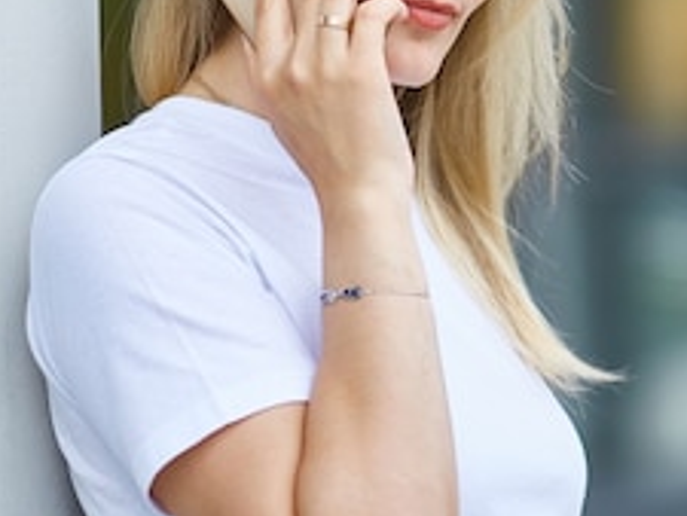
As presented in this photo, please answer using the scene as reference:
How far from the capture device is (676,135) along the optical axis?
1151 centimetres

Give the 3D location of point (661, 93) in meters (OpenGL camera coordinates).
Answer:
(1.53, 0.79, -11.37)

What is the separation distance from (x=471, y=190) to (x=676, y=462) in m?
8.86

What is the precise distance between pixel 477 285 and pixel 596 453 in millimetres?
8497

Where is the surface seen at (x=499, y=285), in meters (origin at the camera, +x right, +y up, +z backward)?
(0.17, -0.03, -2.65)

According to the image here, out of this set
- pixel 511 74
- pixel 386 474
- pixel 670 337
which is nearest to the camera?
pixel 386 474

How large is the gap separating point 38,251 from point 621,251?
30.1 ft

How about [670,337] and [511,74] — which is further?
[670,337]

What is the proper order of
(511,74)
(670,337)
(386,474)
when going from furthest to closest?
1. (670,337)
2. (511,74)
3. (386,474)

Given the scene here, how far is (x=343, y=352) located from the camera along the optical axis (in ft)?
6.73

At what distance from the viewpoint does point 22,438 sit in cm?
232

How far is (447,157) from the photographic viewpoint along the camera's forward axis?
8.96 ft

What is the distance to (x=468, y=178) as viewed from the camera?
2.73m

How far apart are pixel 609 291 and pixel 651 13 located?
138 cm

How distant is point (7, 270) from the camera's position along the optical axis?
7.59 feet

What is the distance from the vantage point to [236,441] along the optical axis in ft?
6.71

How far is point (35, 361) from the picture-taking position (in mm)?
2333

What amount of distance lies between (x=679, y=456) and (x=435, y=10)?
928 centimetres

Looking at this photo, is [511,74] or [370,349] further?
[511,74]

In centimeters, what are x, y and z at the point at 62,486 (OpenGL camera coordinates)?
(-28, -23, -238)

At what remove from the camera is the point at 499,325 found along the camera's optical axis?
2.56 metres

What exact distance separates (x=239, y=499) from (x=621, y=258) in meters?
9.33
